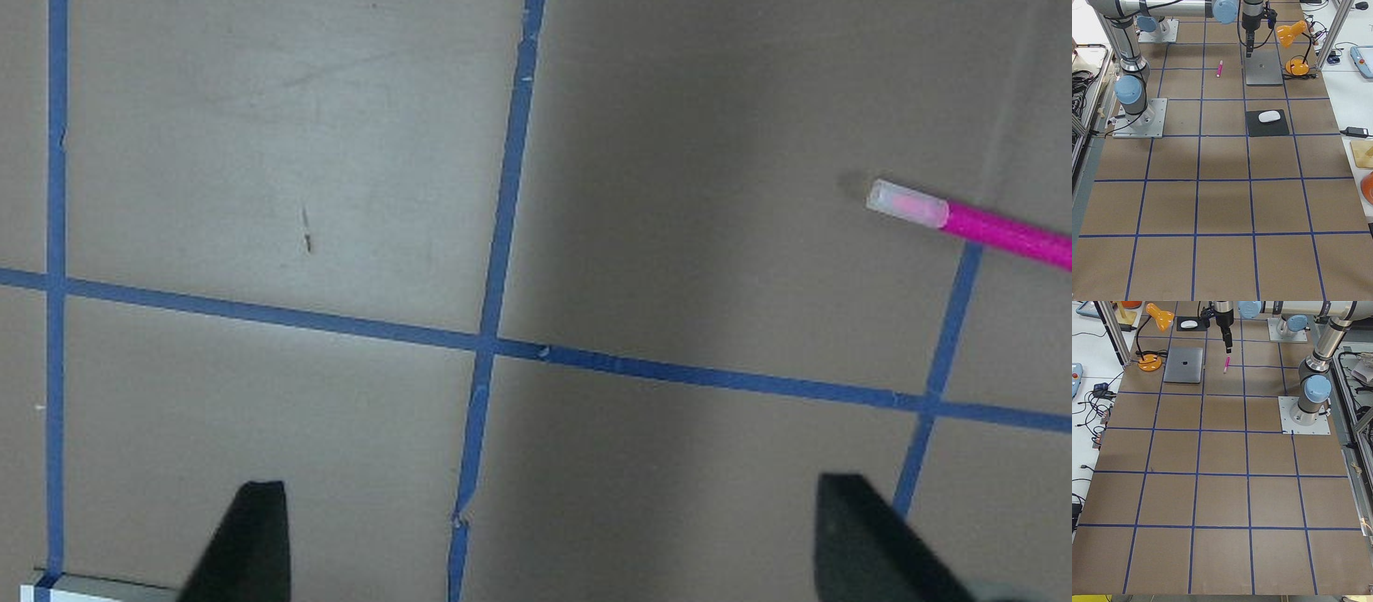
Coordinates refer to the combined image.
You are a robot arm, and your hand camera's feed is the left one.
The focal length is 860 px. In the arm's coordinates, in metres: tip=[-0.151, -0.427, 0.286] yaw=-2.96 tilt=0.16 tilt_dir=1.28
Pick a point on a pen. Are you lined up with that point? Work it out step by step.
Pen: at (970, 223)
Spot straight below the gripper: (544, 157)
Offset right in the picture ≈ 0.211 m
Offset up in the picture ≈ -0.030 m
Picture right, in the arm's axes = (cos(yaw), sin(yaw)) = (cos(-2.96), sin(-2.96)) = (-0.984, -0.181)
Picture up, in the arm's axes = (-sin(yaw), cos(yaw)) = (0.181, -0.984)
Move = offset right * picture right + offset up * picture up = 0.211 * (-0.984, -0.181) + (-0.030) * (0.181, -0.984) = (-0.213, -0.009) m
Target = tip + move = (-0.151, -0.427) + (-0.213, -0.009) = (-0.364, -0.436) m
Length of the move = sqrt((-0.213)^2 + (-0.009)^2) = 0.213 m
Lined up (within 0.02 m)? 0.213 >= 0.02, so no
